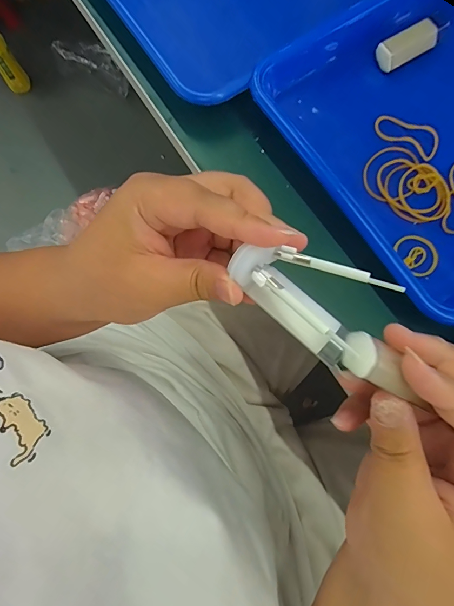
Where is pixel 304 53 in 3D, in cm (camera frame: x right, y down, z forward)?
(6.0, -19.3, 28.7)

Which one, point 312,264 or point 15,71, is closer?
point 312,264

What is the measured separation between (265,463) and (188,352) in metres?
0.15

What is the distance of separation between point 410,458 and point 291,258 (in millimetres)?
110

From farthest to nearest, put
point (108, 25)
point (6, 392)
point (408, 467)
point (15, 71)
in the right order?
point (15, 71) → point (108, 25) → point (6, 392) → point (408, 467)

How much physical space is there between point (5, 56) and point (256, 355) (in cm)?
125.3

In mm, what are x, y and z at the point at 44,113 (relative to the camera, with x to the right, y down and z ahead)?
(-666, -690, 1346)

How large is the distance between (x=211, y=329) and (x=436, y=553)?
1.064 ft

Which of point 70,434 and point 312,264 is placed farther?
point 70,434

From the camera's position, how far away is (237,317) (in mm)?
470

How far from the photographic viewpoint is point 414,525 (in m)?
0.17

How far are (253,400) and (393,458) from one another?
302 millimetres

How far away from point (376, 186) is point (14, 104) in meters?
1.48

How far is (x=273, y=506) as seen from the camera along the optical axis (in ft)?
1.26

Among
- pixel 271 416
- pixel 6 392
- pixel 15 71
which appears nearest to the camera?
pixel 6 392

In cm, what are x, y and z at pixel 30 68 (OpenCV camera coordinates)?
(-66.3, -78.9, 124.5)

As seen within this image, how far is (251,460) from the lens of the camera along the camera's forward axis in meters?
0.40

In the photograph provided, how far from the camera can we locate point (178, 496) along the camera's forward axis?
9.18 inches

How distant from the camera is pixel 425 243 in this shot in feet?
0.91

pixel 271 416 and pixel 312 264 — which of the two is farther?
pixel 271 416

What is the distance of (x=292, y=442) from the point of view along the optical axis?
483mm

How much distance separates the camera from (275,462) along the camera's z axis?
0.43m

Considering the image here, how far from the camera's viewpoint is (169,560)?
20.6 cm
